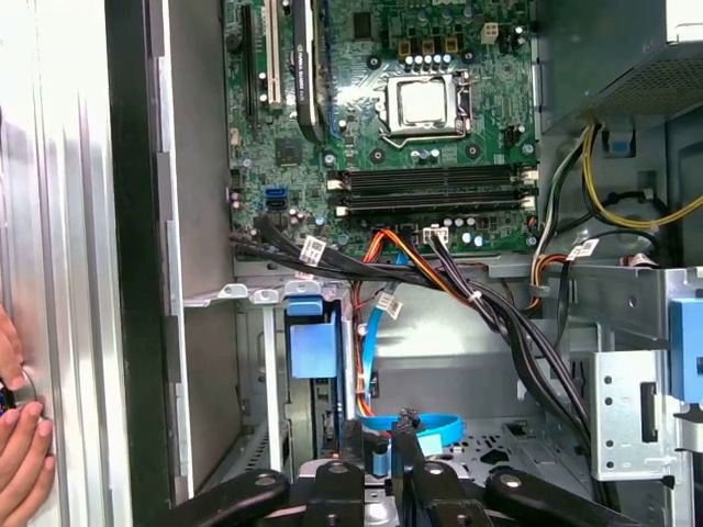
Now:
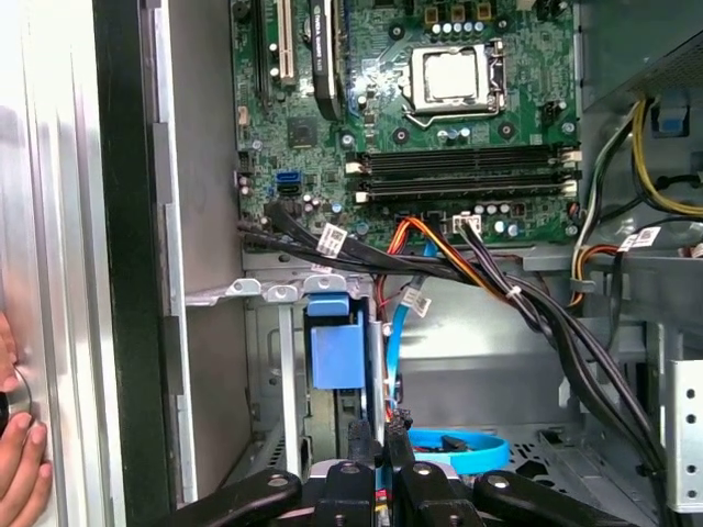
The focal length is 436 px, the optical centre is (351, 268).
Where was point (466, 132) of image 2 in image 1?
[436, 152]
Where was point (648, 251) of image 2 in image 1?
[591, 260]
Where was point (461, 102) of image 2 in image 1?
[432, 126]
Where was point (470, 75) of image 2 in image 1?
[440, 101]
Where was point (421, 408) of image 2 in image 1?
[397, 404]
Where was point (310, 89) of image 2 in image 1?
[295, 114]
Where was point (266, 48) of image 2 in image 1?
[256, 77]
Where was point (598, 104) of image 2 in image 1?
[555, 128]
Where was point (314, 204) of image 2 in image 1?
[299, 217]
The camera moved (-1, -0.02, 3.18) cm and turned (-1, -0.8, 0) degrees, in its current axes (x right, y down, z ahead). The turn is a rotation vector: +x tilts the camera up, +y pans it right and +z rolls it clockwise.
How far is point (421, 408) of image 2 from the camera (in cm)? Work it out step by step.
Same point in image 1: (397, 404)
Lens distortion: small
With the camera's turn undone = (397, 404) rotated by (1, 0.8, 0) degrees = (403, 396)
Shift in x = 403 − 421 = -18 px
Pixels from centre = 403 − 351 = 52 px
Depth = (focal length × move right − pixels from centre × move ahead) ÷ shift = (436 × (-1) − 52 × 3.18) ÷ (-18) = (-436 − 165.36) ÷ (-18) = -601.36 ÷ (-18) = 33.4 cm
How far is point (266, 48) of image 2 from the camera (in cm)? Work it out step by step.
Same point in image 1: (256, 77)
Lens distortion: small
With the camera's turn undone = (256, 77) rotated by (1, 0.8, 0) degrees = (262, 68)
Shift in y = 68 − 48 = 20 px
Pixels from centre = 68 − 268 = -200 px
Depth = (focal length × move down − pixels from centre × move ahead) ÷ shift = (436 × (-0.02) − (-200) × 3.18) ÷ 20 = (-8.72 − (-636)) ÷ 20 = 627.28 ÷ 20 = 31.4 cm
